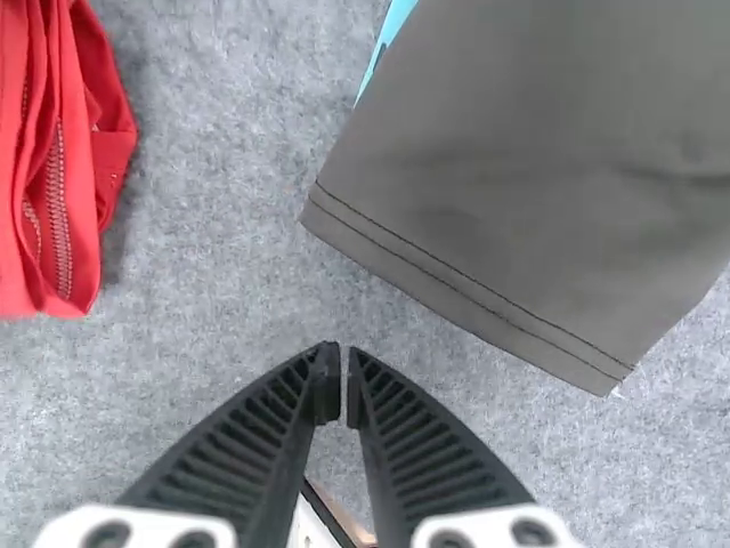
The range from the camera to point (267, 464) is 0.09 meters.
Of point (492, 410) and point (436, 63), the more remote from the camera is point (492, 410).
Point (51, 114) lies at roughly 0.20 meters from the camera.
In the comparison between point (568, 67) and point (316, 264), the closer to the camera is point (568, 67).
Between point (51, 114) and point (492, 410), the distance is 0.24 meters.
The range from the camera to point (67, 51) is 0.20 meters.
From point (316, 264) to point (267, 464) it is 0.17 meters.
